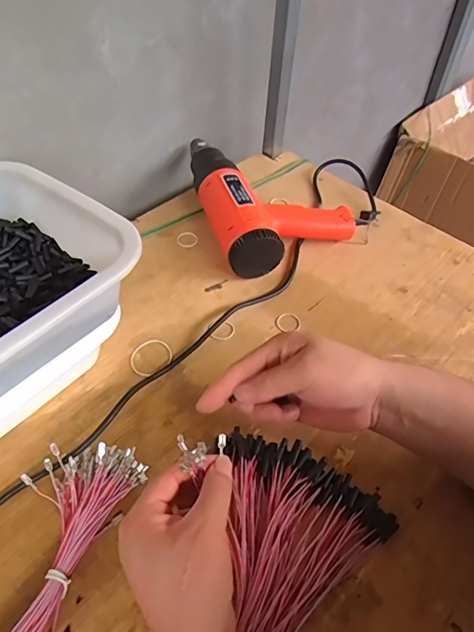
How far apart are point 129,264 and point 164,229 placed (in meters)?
0.282

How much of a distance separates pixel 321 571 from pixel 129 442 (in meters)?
0.201

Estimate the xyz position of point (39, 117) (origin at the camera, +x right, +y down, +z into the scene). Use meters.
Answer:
(-0.235, -0.236, 0.540)

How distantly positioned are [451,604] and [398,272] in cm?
38.1

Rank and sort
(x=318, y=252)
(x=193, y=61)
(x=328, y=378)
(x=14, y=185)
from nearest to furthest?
(x=328, y=378), (x=14, y=185), (x=318, y=252), (x=193, y=61)

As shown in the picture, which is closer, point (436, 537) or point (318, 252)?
point (436, 537)

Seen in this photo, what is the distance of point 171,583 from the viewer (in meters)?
0.285

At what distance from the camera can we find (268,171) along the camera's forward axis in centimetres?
79.2

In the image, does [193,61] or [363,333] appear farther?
[193,61]

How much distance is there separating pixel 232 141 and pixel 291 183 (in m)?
0.162

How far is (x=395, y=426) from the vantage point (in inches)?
14.92

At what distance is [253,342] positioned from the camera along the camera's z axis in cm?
52.4

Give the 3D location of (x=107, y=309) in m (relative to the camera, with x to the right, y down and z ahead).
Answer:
(-0.117, -0.006, 0.410)

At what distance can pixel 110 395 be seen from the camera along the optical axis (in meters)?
0.471

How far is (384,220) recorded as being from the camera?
0.681 meters

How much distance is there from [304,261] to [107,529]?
390 mm

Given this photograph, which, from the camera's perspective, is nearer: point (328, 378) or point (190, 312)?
point (328, 378)

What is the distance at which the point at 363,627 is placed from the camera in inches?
13.84

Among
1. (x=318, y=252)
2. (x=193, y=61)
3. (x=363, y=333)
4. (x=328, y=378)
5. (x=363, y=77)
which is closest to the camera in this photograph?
(x=328, y=378)

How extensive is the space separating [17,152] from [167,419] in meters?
0.361

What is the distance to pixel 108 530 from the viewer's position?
38.6 cm

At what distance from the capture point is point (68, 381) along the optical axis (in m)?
0.475

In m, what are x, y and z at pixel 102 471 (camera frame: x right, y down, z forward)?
(-0.118, 0.136, 0.398)
